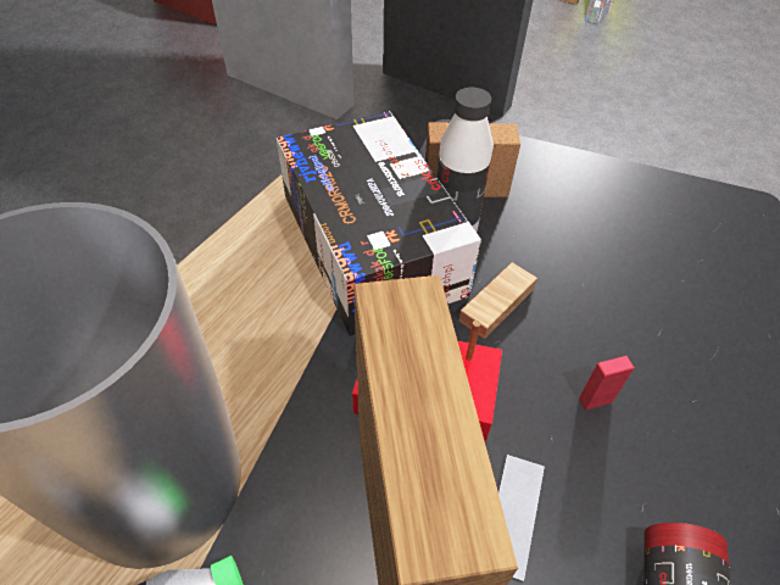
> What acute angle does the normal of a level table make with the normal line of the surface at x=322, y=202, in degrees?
0
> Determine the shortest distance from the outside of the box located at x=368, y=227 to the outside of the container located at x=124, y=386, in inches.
5
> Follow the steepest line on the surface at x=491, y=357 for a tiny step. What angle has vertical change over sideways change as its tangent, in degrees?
0
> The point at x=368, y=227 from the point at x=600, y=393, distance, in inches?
9
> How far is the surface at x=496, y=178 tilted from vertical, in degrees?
0
